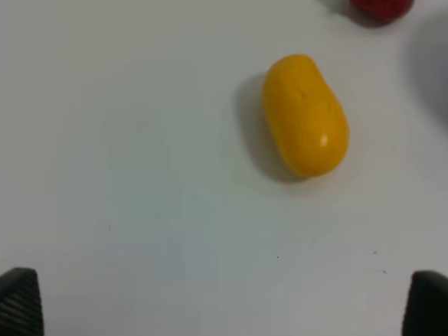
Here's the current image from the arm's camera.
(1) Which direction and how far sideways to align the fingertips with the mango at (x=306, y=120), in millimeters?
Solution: 74 mm to the right
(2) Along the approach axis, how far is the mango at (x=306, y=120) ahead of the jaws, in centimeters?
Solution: about 24.6 cm
